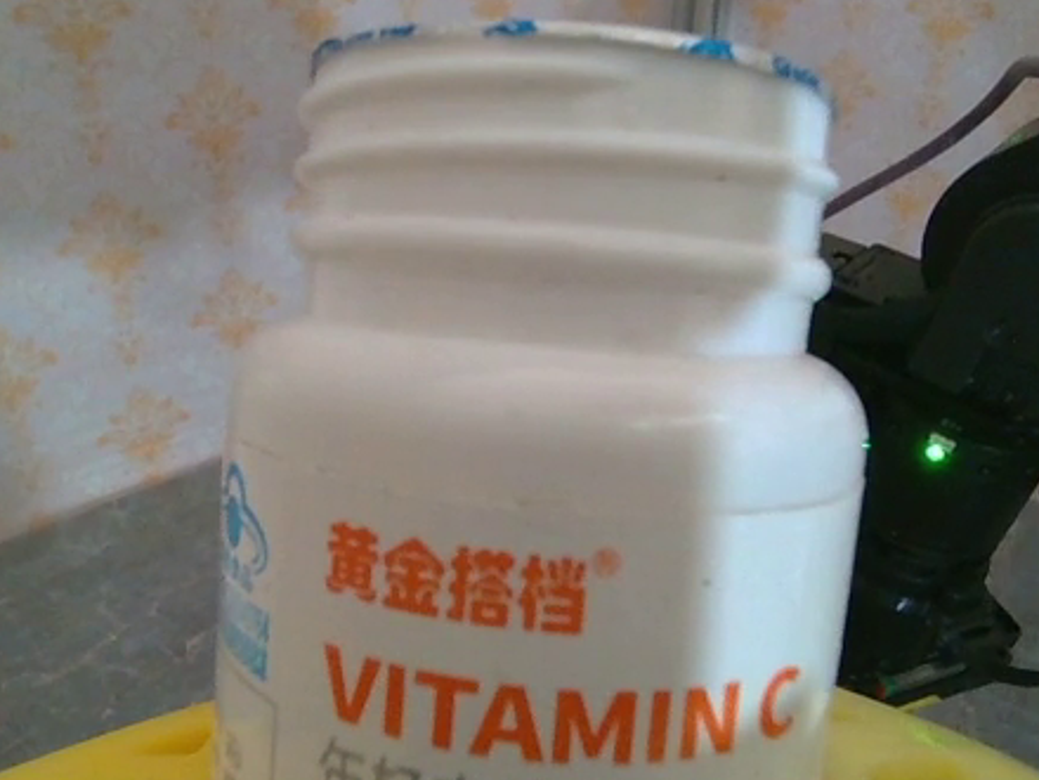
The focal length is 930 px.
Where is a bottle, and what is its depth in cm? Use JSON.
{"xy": [551, 523], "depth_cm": 5.0}
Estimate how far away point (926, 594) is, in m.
0.293
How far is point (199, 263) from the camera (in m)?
0.577
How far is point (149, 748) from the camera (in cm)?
7.6
